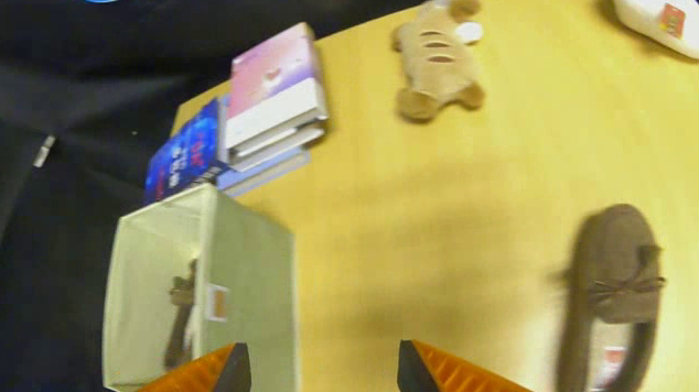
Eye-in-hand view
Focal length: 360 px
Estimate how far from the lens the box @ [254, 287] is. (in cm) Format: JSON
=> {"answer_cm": 38.2}
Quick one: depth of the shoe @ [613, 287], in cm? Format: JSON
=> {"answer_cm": 23.6}
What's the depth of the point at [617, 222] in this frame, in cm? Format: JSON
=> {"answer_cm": 26.3}
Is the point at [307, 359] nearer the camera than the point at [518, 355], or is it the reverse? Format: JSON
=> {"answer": "point at [518, 355]"}
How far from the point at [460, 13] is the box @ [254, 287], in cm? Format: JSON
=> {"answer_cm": 52.1}
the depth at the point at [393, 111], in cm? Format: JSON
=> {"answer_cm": 52.2}
